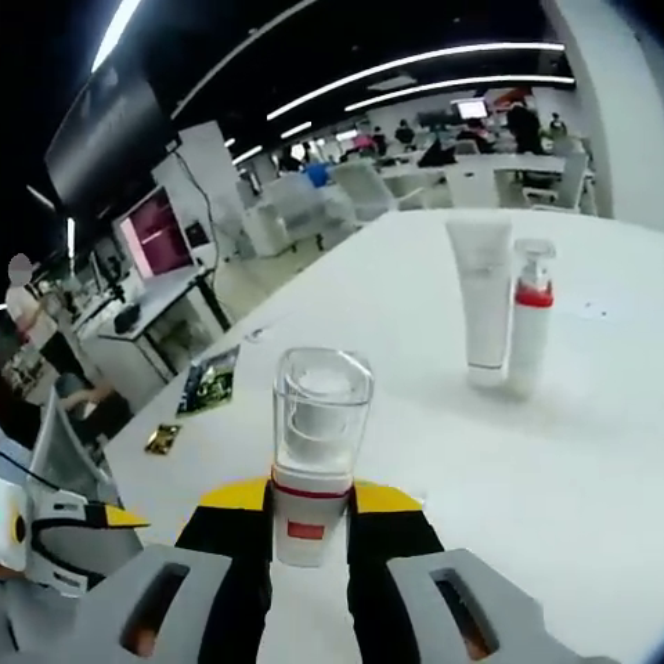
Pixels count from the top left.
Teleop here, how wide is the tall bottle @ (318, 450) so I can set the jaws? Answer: 0.027 metres.
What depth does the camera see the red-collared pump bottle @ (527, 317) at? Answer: 0.201 metres.
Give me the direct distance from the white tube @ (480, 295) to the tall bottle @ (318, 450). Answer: 0.221 metres.
